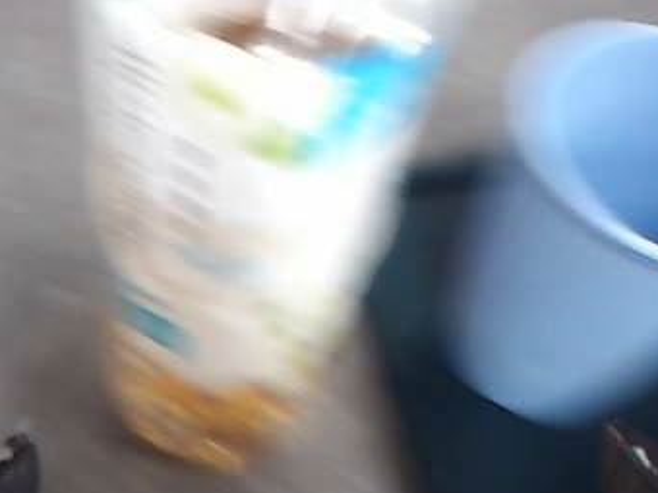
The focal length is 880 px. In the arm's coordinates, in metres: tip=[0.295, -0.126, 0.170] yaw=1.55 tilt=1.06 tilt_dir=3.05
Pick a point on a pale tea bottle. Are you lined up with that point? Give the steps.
Pale tea bottle: at (252, 149)
Spot straight below the gripper: below the image
Error right in the image ≈ -0.013 m
Error up in the image ≈ 0.051 m
Image right, in the arm's axes = (cos(yaw), sin(yaw)) = (cos(1.55), sin(1.55)) = (0.021, 1.000)
Image up, in the arm's axes = (-sin(yaw), cos(yaw)) = (-1.000, 0.021)
Move = error right × image right + error up × image up = -0.013 × (0.021, 1.000) + 0.051 × (-1.000, 0.021) = (-0.051, -0.012) m
Target = tip + move = (0.295, -0.126) + (-0.051, -0.012) = (0.244, -0.138) m
Length of the move = √((-0.051)² + (-0.012)²) = 0.052 m
Lined up (within 0.02 m)? 0.052 ≥ 0.02, so no
